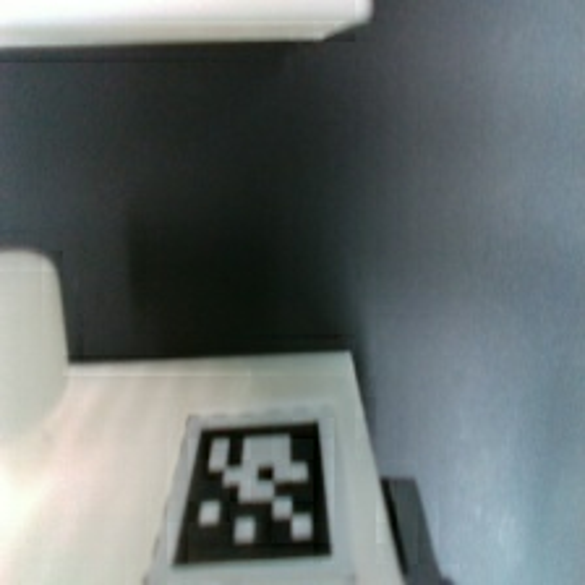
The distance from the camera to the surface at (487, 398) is 87 millimeters.
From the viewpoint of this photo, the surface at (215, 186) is 78 millimeters away.
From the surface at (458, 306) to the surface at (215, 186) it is 50 millimeters.
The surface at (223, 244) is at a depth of 80 millimeters.
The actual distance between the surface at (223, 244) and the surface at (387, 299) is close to 33 millimeters.
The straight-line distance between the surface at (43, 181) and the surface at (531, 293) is 96 millimeters.
